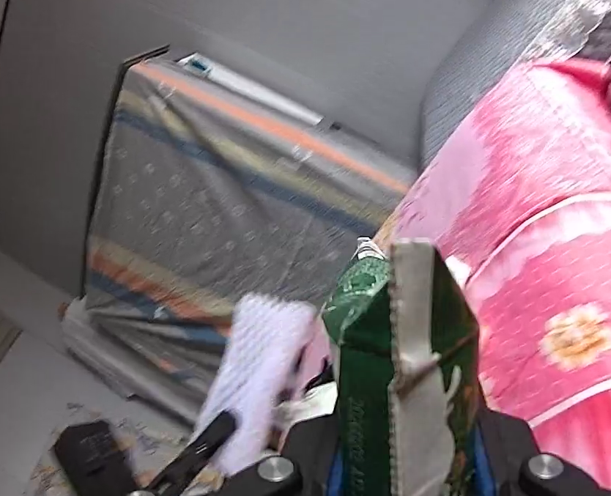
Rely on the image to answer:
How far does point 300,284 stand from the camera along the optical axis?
1.987 m

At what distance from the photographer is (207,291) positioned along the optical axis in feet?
6.993

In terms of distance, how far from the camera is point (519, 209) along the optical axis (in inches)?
15.09

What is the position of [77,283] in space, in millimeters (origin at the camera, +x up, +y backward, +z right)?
(-239, -3090, -1746)

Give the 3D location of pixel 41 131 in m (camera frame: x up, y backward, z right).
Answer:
(0.741, -2.467, -1.734)

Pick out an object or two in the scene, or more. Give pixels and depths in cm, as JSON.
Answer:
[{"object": "crumpled green snack wrapper", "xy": [407, 434], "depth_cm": 7.1}]

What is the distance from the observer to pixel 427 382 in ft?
0.241

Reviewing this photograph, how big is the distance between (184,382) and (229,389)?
2405 millimetres

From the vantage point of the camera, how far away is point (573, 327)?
0.254m

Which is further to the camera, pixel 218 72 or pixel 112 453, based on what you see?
pixel 218 72

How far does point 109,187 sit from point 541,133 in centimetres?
190.4

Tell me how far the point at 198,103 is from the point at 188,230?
0.577m

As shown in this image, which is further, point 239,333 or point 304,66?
point 304,66

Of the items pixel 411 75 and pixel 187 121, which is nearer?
pixel 187 121

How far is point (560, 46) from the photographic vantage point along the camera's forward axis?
84.8 centimetres

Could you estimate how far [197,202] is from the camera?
187.8 cm

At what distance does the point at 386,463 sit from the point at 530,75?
0.701 metres

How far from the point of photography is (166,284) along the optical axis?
2.173 metres
